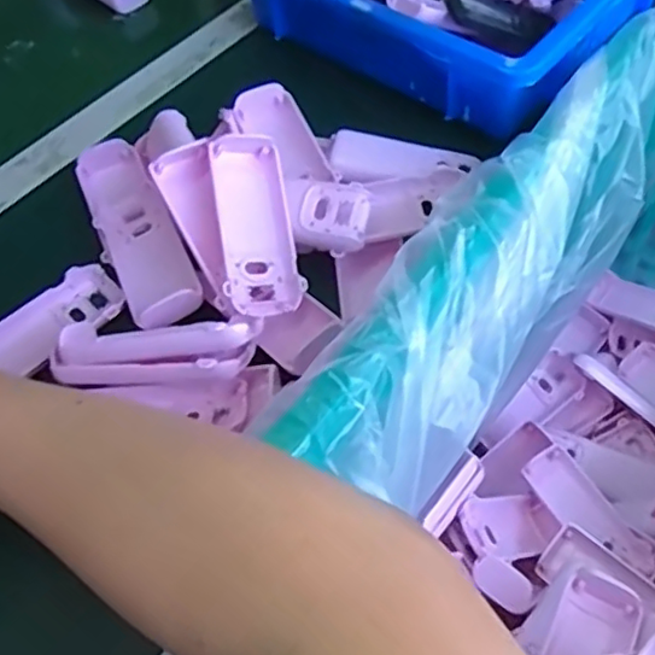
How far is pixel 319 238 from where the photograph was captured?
43.5 centimetres

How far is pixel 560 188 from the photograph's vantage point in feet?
1.370

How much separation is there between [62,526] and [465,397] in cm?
20.9

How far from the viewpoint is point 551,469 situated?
0.553 meters

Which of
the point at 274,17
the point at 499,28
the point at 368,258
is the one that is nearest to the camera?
the point at 368,258

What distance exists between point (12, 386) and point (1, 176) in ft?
0.922

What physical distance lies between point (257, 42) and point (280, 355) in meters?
0.326

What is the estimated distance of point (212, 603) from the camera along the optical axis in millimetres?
245

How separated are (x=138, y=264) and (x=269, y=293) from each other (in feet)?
0.301

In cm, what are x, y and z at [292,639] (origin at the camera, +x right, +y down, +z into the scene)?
(-1.0, 9.3, 22.5)

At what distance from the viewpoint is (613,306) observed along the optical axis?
2.147 ft

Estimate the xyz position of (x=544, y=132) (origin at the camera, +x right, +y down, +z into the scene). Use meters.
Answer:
(0.134, -0.120, 0.428)

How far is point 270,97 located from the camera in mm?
505

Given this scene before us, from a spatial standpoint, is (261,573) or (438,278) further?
(438,278)

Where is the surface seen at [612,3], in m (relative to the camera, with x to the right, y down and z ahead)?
(0.206, -0.234, 0.493)

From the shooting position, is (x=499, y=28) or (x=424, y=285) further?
(x=499, y=28)

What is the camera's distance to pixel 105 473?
0.279 m

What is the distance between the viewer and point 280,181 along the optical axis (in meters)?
0.436

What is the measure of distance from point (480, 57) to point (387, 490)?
277mm

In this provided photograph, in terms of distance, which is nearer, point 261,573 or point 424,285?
point 261,573

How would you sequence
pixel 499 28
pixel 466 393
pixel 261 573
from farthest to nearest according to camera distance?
1. pixel 499 28
2. pixel 466 393
3. pixel 261 573

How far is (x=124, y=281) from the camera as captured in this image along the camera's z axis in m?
0.447

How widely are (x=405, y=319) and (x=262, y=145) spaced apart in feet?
0.493
